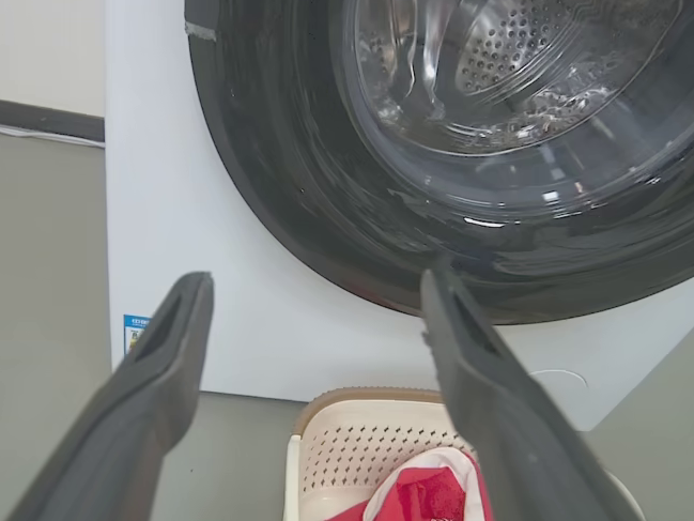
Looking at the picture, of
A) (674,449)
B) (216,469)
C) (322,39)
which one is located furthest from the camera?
(674,449)

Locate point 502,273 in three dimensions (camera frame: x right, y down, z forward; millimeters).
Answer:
(135, 11, 466)

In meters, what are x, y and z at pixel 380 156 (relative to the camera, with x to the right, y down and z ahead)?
(0.025, -0.081, 0.407)

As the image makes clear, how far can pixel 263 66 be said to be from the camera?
1.113 feet

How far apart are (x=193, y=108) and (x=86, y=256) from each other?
0.470 meters

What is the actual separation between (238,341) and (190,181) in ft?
0.651

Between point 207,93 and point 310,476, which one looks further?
point 310,476

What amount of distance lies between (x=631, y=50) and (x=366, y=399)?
0.372m

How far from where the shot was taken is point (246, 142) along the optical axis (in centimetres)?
38.4

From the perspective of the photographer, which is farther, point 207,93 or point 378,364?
point 378,364

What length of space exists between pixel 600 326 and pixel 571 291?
0.107m

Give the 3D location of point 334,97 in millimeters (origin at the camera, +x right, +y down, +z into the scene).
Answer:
(-10, -114, 366)

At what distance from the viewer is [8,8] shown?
87.5 centimetres

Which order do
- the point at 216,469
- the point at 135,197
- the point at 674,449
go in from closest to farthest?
the point at 135,197
the point at 216,469
the point at 674,449

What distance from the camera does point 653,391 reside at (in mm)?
842

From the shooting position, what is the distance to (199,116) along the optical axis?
397 millimetres

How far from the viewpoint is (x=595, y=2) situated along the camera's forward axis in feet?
1.288

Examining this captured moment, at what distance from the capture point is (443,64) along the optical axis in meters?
0.401

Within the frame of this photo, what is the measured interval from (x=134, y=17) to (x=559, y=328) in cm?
48.4

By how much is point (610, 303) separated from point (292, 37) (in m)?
0.364

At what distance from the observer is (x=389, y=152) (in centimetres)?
41.3

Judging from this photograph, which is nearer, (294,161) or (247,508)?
(294,161)

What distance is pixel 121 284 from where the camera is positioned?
0.502 m
